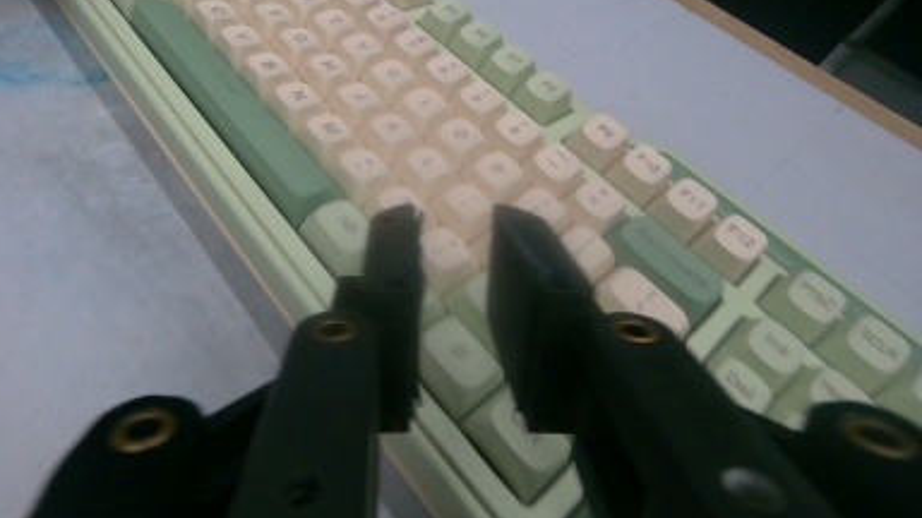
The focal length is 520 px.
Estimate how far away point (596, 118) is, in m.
0.192
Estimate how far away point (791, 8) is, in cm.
136.6
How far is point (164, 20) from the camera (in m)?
0.191
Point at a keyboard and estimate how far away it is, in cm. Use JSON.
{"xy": [337, 99], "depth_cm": 18.2}
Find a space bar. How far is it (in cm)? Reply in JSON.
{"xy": [298, 185], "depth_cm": 15.3}
